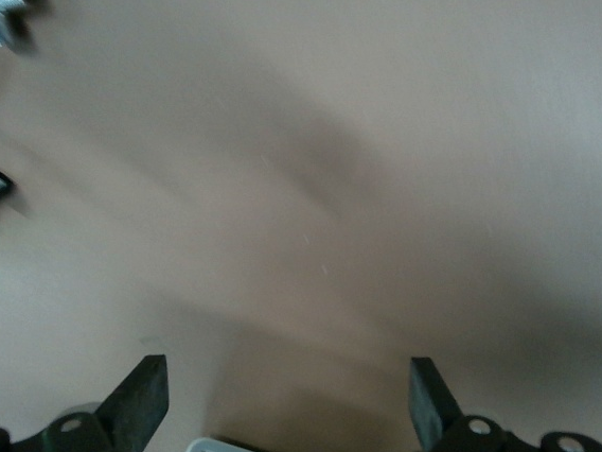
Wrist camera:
How far back from the lens is the spot at pixel (94,118), in meters? Answer in JSON.
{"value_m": 0.274}
Compare the depth of the spot at pixel (536,119) and the spot at pixel (348,268). Which is farther? Answer in JSON.
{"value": "spot at pixel (348,268)"}
distance from the spot at pixel (94,118) to the spot at pixel (582,384), in meters? Answer in JSON.
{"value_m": 0.381}
The spot at pixel (533,256) — depth, in meters? Answer in JSON.
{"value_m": 0.248}
